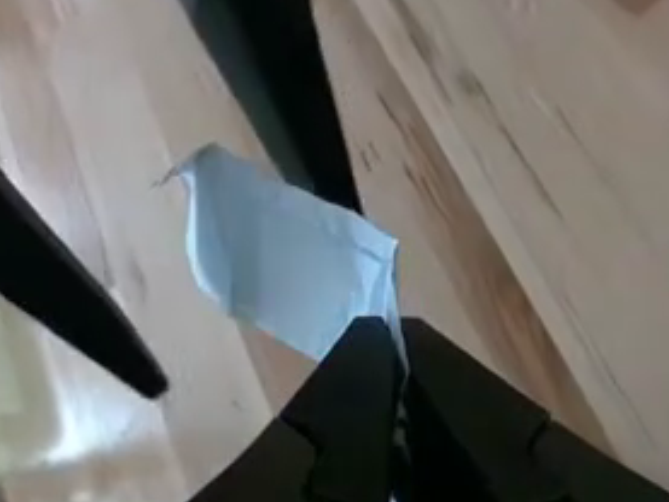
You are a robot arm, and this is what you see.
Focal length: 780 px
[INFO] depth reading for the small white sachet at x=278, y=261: 5 inches
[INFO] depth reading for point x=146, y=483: 11 inches
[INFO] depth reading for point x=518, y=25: 8 inches
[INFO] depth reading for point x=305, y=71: 5 inches
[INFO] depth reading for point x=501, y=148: 8 inches
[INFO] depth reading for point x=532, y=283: 8 inches
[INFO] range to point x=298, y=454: 3 inches
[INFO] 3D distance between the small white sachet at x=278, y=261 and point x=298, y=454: 2 inches
